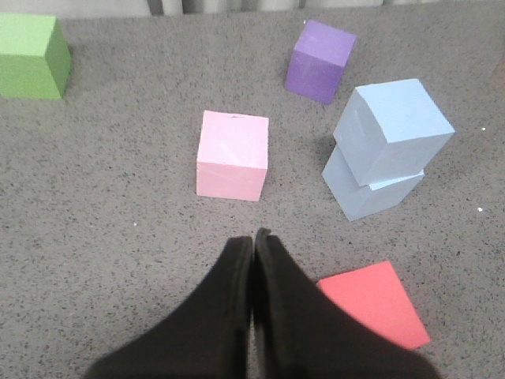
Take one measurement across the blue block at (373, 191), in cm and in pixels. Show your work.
Physical span ≈ 7.8 cm
Opposite edges: (323, 177), (401, 199)
Span in the image = sqrt((401 - 323)^2 + (199 - 177)^2) = 81 px
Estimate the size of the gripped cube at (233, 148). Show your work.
Physical span ≈ 8.0 cm
Opposite edges: (228, 197), (237, 114)
Span in the image = sqrt((237 - 228)^2 + (197 - 114)^2) = 83 px
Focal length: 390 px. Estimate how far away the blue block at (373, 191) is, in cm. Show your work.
Depth = focal length * physical span / span in the image = 390 * 7.8 / 81 = 37.6 cm
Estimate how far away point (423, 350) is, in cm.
32.4
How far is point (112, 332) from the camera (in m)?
0.304
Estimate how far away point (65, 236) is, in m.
0.343
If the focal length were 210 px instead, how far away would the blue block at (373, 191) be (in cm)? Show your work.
Depth = focal length * physical span / span in the image = 210 * 7.8 / 81 = 20.2 cm
